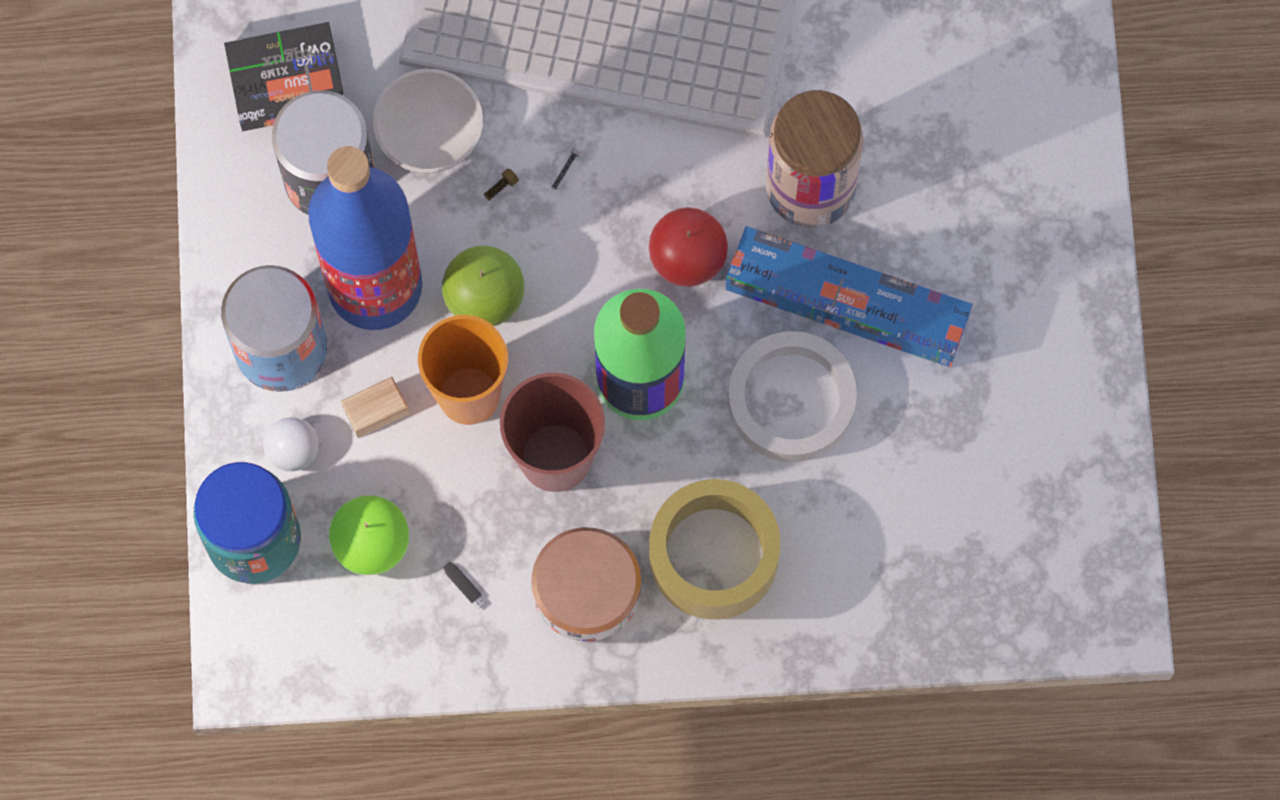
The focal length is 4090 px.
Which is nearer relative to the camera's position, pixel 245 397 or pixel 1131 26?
pixel 245 397

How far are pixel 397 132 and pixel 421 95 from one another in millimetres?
36

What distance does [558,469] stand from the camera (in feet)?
10.536

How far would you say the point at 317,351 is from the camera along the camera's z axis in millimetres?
3190

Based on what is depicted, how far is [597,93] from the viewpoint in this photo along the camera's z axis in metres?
3.282

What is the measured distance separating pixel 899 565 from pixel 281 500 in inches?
19.20

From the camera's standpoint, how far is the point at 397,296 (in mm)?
3181

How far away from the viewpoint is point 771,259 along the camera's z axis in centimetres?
322.2

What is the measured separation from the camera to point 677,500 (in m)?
3.159

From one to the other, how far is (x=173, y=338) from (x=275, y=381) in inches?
31.55

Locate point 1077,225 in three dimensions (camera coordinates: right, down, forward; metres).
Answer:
(0.350, -0.139, 3.267)

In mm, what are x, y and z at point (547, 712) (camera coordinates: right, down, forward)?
(-72, 243, 3181)

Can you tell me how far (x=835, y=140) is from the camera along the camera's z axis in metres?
3.137

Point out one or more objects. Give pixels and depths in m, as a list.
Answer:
- block (375, 407): 3.204 m

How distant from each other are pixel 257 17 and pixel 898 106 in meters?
0.524

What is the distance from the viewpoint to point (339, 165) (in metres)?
2.965

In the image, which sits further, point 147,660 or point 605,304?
point 147,660

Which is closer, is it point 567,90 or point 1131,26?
point 567,90
